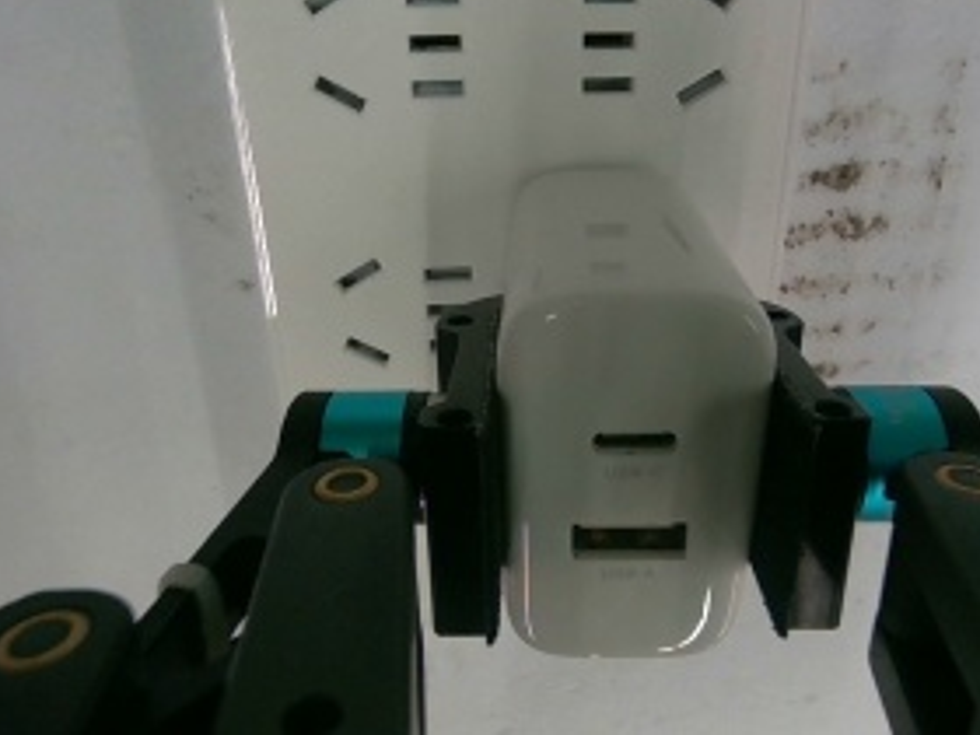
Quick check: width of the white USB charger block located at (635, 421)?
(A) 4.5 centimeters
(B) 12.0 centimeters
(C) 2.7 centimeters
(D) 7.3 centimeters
C
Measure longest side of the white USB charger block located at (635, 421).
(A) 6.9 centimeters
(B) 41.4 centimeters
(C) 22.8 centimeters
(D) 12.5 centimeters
A
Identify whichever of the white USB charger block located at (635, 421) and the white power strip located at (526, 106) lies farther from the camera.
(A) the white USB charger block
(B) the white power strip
B
